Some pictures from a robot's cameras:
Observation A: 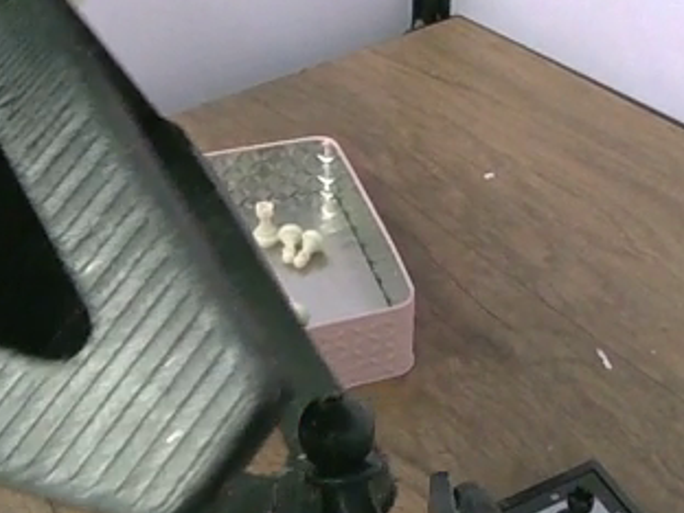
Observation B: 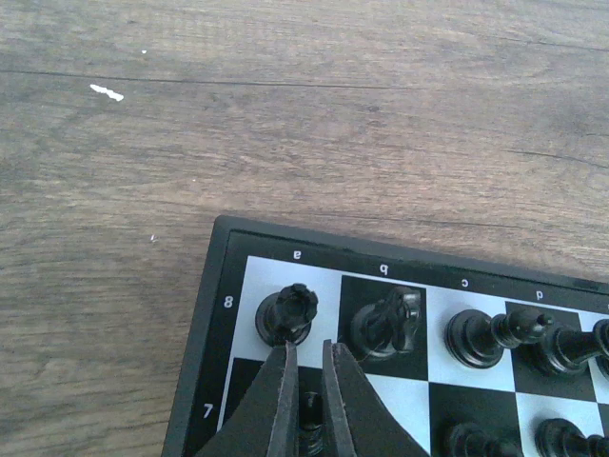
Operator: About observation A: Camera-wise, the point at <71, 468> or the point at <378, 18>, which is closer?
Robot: point at <71, 468>
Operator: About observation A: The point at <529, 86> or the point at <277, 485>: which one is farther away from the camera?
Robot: point at <529, 86>
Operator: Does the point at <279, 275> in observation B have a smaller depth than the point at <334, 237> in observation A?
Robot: yes
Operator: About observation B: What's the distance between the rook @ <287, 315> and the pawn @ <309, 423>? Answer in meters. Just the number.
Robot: 0.034
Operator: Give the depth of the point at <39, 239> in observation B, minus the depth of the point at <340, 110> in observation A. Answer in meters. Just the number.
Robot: -0.556
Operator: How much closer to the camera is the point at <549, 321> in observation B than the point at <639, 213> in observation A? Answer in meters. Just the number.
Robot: 0.478
